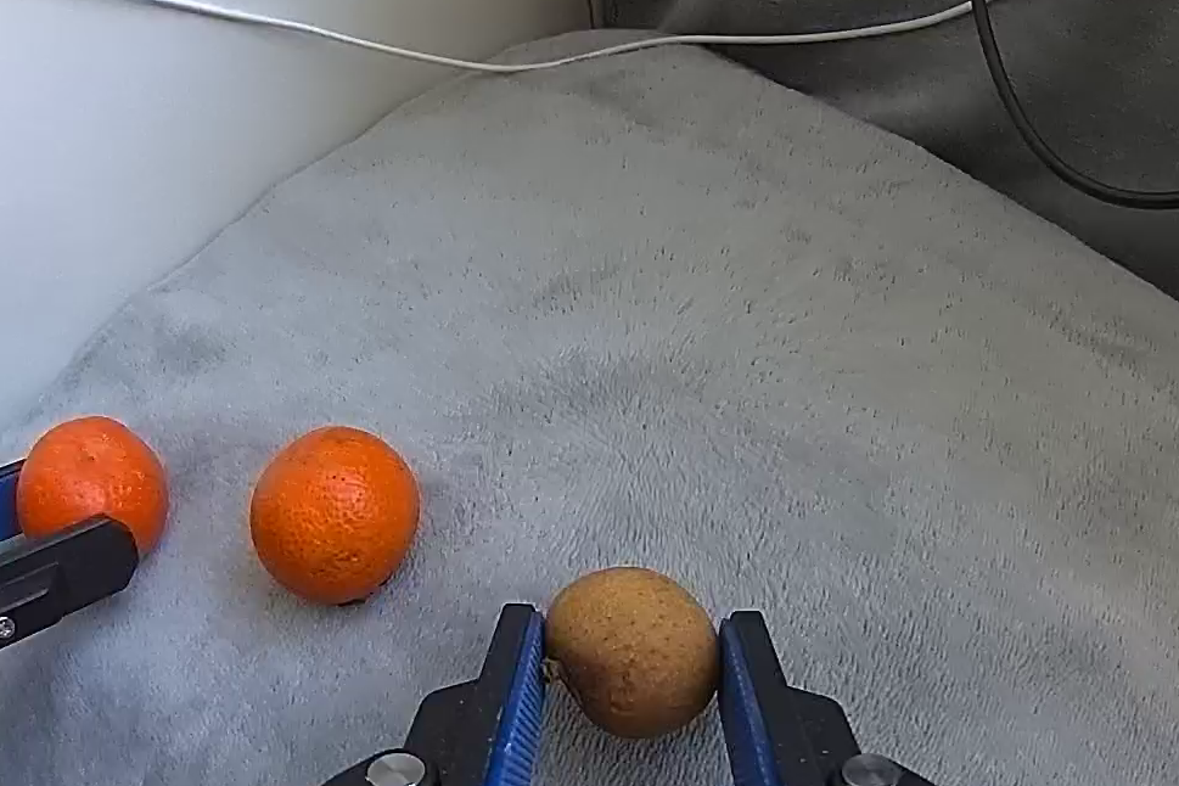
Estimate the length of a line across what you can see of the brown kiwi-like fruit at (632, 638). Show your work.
True size ≈ 2.8 cm
Endpoints: (632, 567), (632, 739)
Apparent size = 739 - 567 = 172 px
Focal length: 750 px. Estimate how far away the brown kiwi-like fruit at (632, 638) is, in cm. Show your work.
Distance from the camera = focal length * true size / apparent size = 750 * 2.8 / 172 = 12.2 cm
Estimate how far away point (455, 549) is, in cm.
15.4
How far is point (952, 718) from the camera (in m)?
0.122
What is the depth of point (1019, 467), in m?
0.146
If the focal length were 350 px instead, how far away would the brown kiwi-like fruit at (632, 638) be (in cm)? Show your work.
Distance from the camera = focal length * true size / apparent size = 350 * 2.8 / 172 = 5.7 cm
